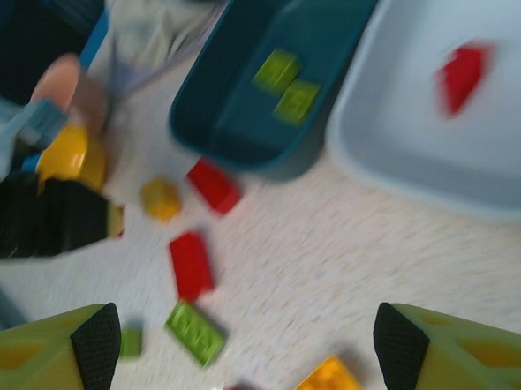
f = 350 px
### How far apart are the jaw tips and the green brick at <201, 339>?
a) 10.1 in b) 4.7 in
a

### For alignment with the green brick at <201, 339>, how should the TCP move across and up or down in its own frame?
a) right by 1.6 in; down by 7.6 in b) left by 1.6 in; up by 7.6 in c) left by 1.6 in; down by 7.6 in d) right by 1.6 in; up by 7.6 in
c

